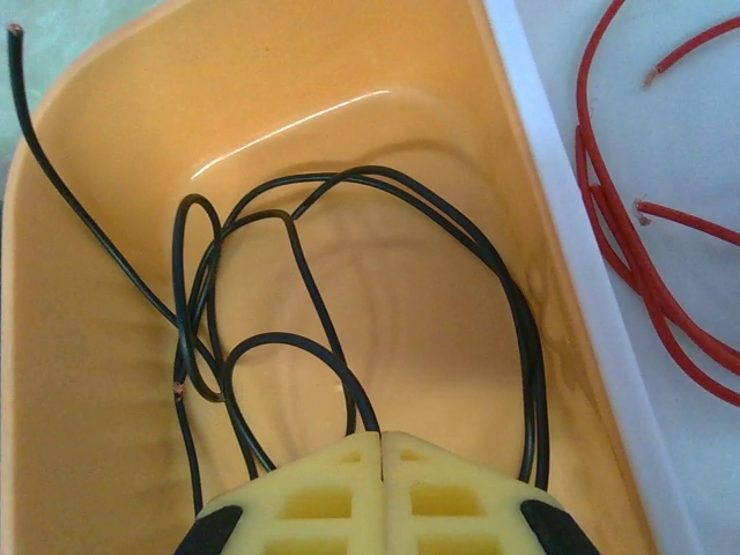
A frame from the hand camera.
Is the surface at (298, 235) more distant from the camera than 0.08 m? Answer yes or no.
yes
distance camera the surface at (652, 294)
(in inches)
5.0 in
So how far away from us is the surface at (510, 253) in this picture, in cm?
14.4 cm
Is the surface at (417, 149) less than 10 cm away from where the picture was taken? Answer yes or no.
no
